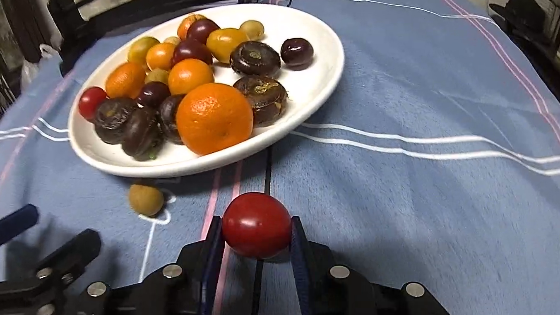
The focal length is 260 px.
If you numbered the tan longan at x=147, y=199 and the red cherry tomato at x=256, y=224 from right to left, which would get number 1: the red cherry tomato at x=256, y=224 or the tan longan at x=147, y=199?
the red cherry tomato

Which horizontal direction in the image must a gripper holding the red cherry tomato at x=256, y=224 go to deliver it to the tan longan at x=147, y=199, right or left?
left

